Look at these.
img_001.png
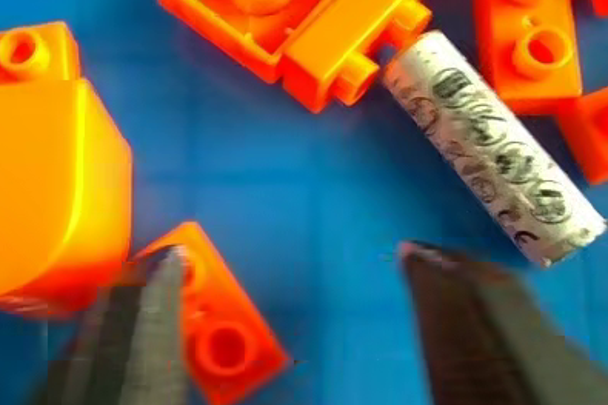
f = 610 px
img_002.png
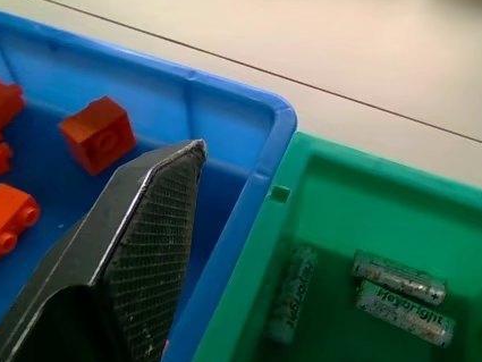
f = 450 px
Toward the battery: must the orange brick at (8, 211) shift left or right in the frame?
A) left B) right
B) right
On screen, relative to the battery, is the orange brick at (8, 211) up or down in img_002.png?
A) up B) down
A) up
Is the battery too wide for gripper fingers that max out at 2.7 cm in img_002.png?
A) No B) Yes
A) No
